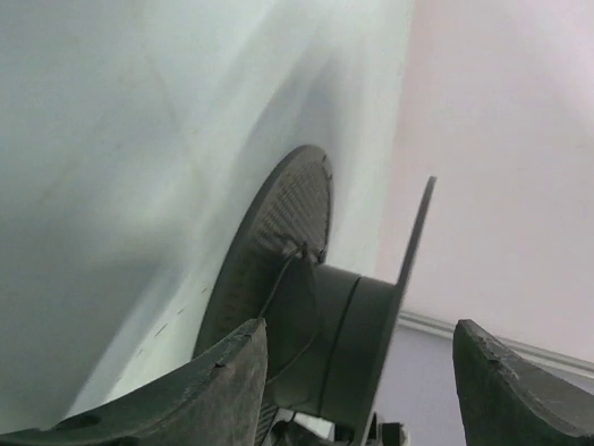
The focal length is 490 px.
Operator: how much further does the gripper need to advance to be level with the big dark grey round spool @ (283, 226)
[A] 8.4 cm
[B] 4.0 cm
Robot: [A] 8.4 cm
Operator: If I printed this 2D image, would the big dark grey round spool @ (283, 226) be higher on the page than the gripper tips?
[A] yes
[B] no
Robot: [A] yes
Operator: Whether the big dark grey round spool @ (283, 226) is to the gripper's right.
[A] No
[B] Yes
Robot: [A] No
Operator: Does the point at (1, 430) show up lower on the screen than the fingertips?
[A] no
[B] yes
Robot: [B] yes
